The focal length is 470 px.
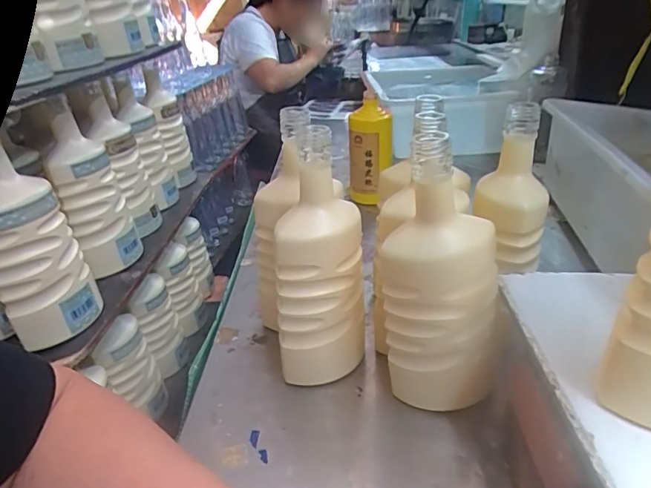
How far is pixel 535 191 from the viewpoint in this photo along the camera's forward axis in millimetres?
458

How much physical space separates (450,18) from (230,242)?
2.798 feet

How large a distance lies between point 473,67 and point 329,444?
95.9 centimetres

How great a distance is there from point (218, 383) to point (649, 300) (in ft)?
1.270

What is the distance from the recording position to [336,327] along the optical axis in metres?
0.458

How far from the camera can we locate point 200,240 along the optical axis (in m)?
0.981

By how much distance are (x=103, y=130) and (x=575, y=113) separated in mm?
731

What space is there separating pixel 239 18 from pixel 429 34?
55.4cm

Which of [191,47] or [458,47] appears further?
[458,47]

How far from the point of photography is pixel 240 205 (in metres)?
1.496

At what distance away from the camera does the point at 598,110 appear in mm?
744

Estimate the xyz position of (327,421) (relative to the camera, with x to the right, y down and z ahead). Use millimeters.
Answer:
(2, 171, 451)

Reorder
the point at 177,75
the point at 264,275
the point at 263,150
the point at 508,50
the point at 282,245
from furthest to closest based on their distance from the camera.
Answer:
the point at 263,150, the point at 508,50, the point at 177,75, the point at 264,275, the point at 282,245

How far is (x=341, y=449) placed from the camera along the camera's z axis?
427 millimetres

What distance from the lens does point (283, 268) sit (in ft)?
1.379

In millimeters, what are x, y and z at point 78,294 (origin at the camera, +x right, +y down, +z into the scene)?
(-280, 58, 532)

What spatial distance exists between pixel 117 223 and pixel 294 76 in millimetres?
821

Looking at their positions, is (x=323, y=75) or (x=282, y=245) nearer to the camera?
(x=282, y=245)

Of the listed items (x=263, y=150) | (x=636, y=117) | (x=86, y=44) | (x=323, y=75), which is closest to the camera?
(x=86, y=44)

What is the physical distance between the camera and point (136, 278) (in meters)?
0.648

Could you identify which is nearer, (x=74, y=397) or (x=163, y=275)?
(x=74, y=397)

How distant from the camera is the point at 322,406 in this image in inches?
18.29

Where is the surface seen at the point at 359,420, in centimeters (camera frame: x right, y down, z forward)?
(3.3, 17.1, 45.4)
